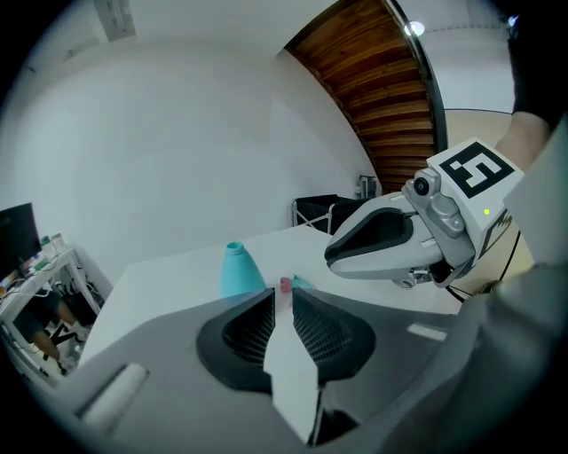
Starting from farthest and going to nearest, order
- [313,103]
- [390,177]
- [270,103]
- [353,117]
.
[390,177] → [353,117] → [313,103] → [270,103]

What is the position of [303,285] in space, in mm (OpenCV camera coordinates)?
(41, 127, 263)

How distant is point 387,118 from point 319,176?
1.44 m

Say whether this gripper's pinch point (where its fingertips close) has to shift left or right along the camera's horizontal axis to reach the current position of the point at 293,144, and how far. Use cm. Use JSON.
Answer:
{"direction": "right", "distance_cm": 9.0}

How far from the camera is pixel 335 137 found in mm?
1610

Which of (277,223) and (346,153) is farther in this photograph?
(346,153)

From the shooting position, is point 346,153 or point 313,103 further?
point 346,153

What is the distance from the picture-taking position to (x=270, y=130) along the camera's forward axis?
1.13 m

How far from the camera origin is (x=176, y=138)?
0.74m

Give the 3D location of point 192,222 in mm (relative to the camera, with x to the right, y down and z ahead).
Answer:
(-751, -19, 968)

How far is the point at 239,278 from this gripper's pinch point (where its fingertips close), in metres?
0.09

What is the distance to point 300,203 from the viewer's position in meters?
1.35

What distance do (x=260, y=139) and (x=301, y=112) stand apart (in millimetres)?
652

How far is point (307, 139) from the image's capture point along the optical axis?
54.04 inches

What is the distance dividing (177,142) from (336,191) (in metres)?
1.92

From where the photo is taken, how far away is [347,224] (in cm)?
14.3

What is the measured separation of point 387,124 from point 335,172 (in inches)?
46.45

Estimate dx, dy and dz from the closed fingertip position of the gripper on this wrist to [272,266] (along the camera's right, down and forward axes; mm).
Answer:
(-39, 63, 250)

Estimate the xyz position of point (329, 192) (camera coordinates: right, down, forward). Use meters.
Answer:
(0.629, -0.438, 1.764)

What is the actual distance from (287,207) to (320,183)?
579 mm

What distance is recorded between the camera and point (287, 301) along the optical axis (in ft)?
0.79

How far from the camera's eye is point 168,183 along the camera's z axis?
795mm

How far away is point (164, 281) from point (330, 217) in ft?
3.44

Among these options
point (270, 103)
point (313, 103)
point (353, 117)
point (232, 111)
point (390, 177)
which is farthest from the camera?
point (390, 177)

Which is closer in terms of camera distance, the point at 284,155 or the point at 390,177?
the point at 284,155

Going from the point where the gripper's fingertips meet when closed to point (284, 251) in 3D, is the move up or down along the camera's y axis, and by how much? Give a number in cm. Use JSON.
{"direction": "down", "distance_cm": 3.7}

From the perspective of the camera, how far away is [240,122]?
3.172 feet
